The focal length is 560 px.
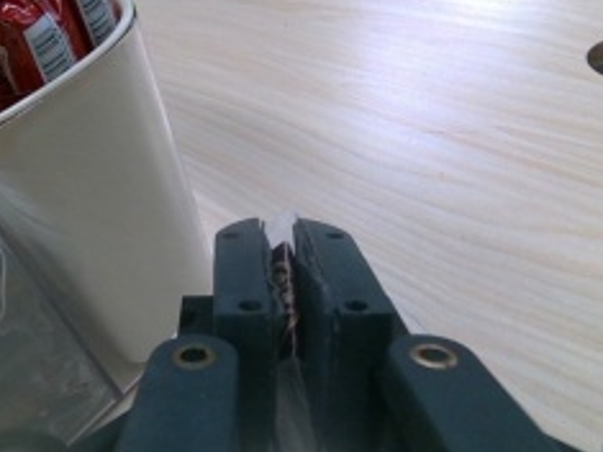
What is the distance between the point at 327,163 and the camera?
31.6 cm

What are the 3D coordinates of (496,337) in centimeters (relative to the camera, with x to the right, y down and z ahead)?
(7.7, 4.5, 23.2)

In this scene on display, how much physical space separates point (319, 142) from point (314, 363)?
0.844 feet

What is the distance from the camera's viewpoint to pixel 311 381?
0.083 meters

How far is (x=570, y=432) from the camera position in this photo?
0.670 ft

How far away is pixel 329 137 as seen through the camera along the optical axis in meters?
0.331

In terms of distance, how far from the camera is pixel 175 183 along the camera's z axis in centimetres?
20.7

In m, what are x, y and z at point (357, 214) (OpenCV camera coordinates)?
(0.027, -0.006, 0.287)

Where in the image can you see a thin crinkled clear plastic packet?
(280, 278)

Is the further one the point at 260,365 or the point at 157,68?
the point at 157,68

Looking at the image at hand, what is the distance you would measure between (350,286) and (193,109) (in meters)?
0.309

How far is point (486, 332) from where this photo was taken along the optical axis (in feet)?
0.768

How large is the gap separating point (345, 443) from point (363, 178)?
0.232 metres

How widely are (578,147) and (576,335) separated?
11.3 centimetres

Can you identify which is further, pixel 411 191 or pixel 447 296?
pixel 411 191

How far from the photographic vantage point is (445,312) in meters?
0.243

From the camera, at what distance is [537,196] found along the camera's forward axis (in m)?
0.281
